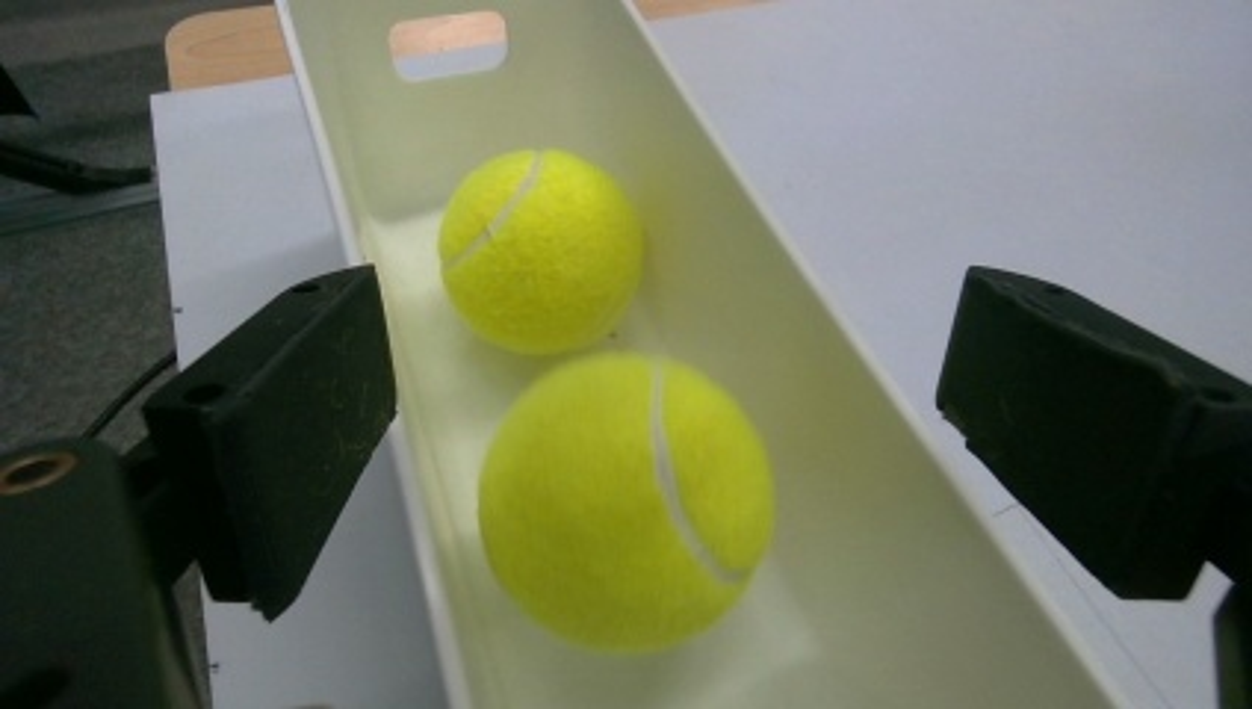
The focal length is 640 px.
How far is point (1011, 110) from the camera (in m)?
0.346
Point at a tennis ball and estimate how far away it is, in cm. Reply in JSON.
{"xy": [627, 483], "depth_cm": 13.7}
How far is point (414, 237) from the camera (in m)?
0.256
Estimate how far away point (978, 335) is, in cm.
8.6
